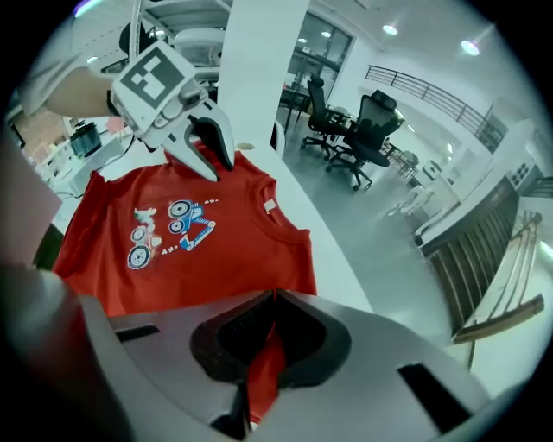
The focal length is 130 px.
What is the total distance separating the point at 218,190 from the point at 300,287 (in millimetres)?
222

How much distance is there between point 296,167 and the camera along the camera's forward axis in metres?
1.395

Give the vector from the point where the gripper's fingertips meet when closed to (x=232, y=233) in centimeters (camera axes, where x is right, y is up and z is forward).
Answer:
(-5.7, 4.2, 8.6)

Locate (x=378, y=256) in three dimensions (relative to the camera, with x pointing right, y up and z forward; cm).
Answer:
(87.6, -26.3, 93.1)

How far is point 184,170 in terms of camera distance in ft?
0.799

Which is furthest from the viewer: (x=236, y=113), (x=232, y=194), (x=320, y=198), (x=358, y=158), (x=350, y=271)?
(x=358, y=158)

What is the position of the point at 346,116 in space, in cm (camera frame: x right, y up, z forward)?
(101.9, 157.2, 141.7)

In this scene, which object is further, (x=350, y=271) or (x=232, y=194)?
(x=232, y=194)

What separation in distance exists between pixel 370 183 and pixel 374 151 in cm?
45.0

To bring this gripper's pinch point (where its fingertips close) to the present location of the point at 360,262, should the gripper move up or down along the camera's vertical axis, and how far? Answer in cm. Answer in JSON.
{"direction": "down", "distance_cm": 22.2}

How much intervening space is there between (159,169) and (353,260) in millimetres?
1140

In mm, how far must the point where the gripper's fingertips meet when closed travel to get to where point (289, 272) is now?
77

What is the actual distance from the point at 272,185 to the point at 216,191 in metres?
0.115

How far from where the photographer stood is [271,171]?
323 millimetres

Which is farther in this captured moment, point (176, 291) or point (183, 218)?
point (183, 218)

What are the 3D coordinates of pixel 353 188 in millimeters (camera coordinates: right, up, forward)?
(930, 443, 1379)

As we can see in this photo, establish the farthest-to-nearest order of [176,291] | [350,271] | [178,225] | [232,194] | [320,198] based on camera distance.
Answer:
[320,198]
[232,194]
[350,271]
[178,225]
[176,291]

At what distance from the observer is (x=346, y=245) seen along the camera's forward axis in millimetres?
932

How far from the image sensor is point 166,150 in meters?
0.128

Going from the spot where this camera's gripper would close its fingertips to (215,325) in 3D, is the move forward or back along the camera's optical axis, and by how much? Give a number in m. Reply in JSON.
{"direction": "back", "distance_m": 0.058}

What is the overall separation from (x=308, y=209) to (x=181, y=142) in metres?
0.246

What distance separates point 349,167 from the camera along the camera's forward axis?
1435 mm

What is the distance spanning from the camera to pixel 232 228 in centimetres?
19.7

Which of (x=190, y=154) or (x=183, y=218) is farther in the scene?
(x=183, y=218)

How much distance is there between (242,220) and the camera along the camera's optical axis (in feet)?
0.687

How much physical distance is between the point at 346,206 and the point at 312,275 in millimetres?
1244

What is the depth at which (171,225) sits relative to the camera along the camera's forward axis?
0.578 ft
